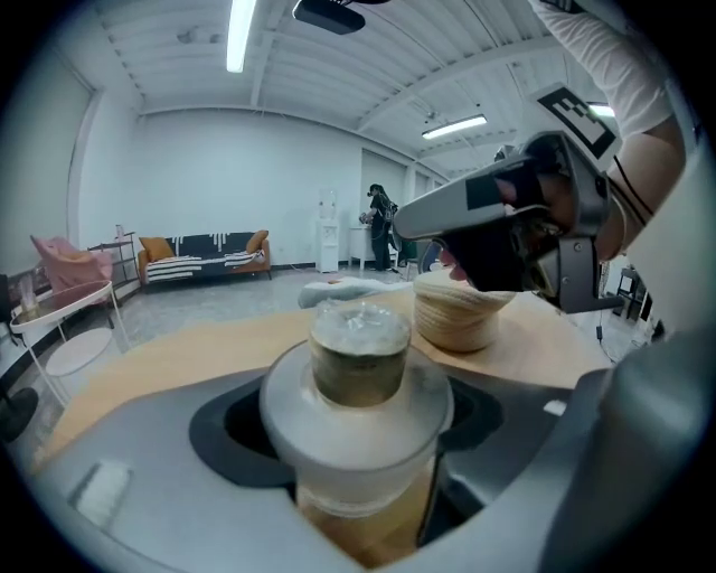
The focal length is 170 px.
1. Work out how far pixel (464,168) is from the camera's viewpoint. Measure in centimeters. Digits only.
395.4
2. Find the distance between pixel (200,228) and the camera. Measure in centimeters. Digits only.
191.3
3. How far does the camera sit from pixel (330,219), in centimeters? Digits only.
254.3
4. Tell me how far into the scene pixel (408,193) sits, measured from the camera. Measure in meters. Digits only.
4.136
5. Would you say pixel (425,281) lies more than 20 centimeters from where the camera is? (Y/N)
Y
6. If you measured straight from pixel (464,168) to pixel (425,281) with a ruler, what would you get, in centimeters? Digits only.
601.1
